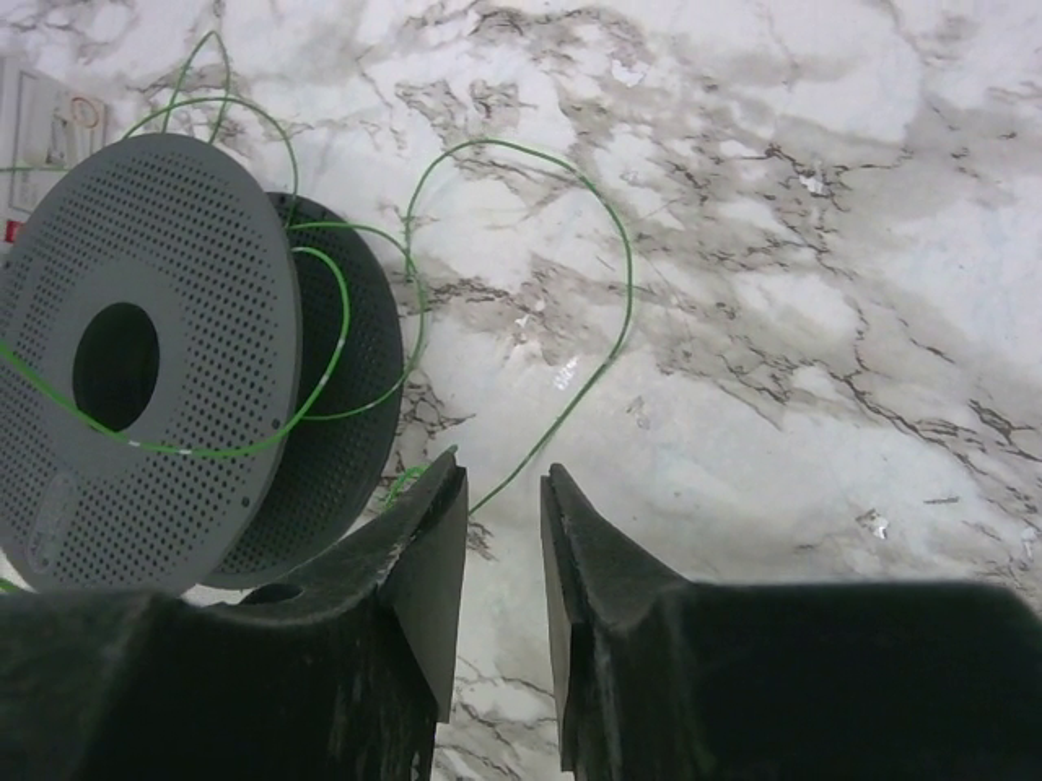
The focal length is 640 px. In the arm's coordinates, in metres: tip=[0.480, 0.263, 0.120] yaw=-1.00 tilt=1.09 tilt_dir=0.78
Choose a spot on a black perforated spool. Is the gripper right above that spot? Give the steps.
Black perforated spool: at (334, 459)
Going straight down, the gripper lands at: (615, 489)
Offset right in the image ≈ -0.130 m
Offset up in the image ≈ 0.017 m
Image right, in the arm's axes = (cos(yaw), sin(yaw)) = (cos(-1.00), sin(-1.00)) = (0.540, -0.841)
Image up, in the arm's axes = (-sin(yaw), cos(yaw)) = (0.841, 0.540)
Move = offset right × image right + offset up × image up = -0.130 × (0.540, -0.841) + 0.017 × (0.841, 0.540) = (-0.056, 0.119) m
Goal = tip + move = (0.480, 0.263) + (-0.056, 0.119) = (0.424, 0.382) m
Distance to move = √((-0.056)² + 0.119²) = 0.132 m
Lined up (within 0.02 m)? 0.132 ≥ 0.02, so no
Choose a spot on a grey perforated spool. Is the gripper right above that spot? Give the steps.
Grey perforated spool: at (160, 231)
Going straight down, the gripper lands at: (615, 489)
Offset right in the image ≈ -0.167 m
Offset up in the image ≈ 0.108 m
Image right, in the arm's axes = (cos(yaw), sin(yaw)) = (cos(-1.00), sin(-1.00)) = (0.540, -0.841)
Image up, in the arm's axes = (-sin(yaw), cos(yaw)) = (0.841, 0.540)
Move = offset right × image right + offset up × image up = -0.167 × (0.540, -0.841) + 0.108 × (0.841, 0.540) = (0.001, 0.199) m
Goal = tip + move = (0.480, 0.263) + (0.001, 0.199) = (0.481, 0.462) m
Distance to move = √(0.001² + 0.199²) = 0.199 m
Lined up (within 0.02 m)? 0.199 ≥ 0.02, so no
